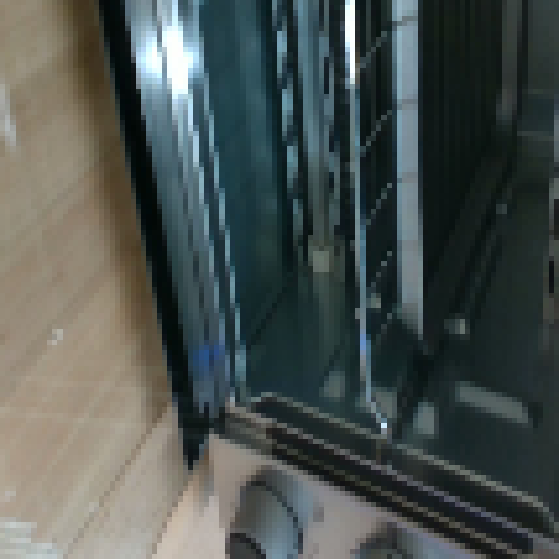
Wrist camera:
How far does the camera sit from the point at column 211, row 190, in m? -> 0.292 meters.
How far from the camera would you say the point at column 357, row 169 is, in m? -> 0.253 meters.
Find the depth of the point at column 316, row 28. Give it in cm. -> 33.7 centimeters.
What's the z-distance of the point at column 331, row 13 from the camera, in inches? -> 13.0 inches.
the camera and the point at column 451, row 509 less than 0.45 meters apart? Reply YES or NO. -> YES.
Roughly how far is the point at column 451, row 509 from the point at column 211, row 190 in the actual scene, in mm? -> 148 millimeters.
